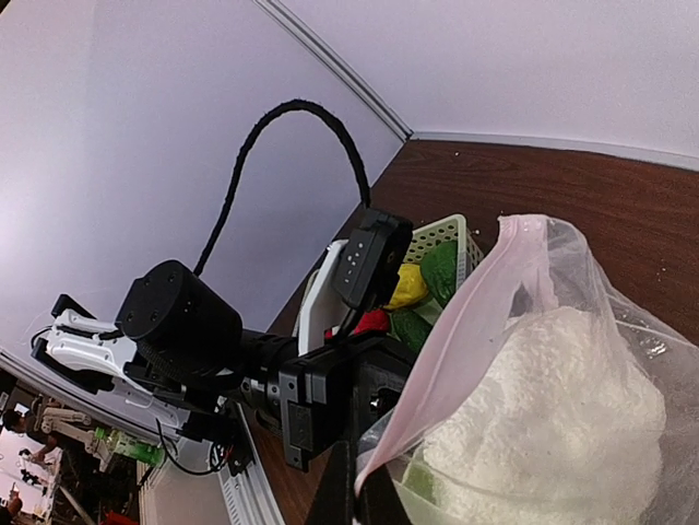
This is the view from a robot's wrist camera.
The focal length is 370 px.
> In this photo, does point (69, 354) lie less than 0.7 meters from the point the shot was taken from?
yes
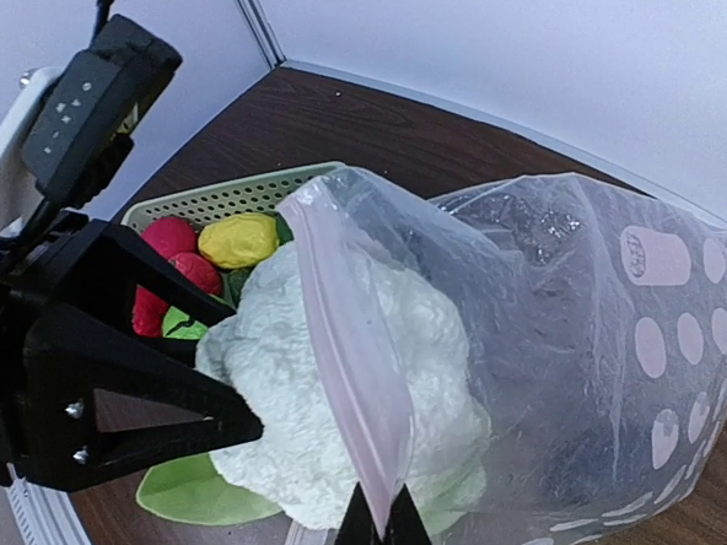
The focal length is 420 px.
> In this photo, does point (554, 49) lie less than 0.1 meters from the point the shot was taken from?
no
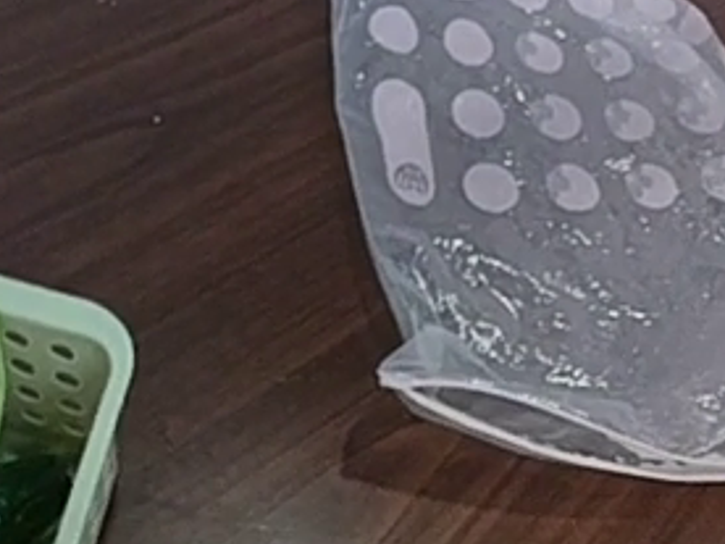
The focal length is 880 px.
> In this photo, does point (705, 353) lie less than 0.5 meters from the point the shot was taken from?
yes
